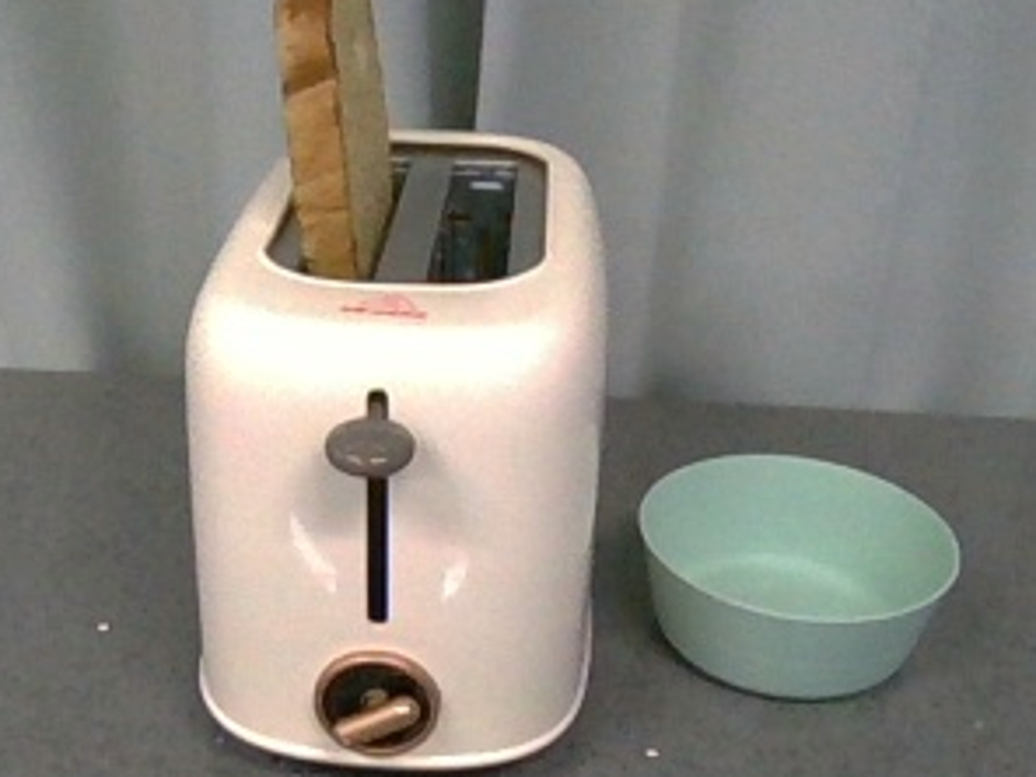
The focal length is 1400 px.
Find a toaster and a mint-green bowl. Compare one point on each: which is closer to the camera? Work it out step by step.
Toaster: at (393, 428), depth ≈ 38.4 cm
Mint-green bowl: at (803, 575), depth ≈ 58.3 cm
Comparison: 38.4 < 58.3
Closer: toaster
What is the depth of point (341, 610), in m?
0.426
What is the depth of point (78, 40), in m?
0.668
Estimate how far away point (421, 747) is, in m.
0.450
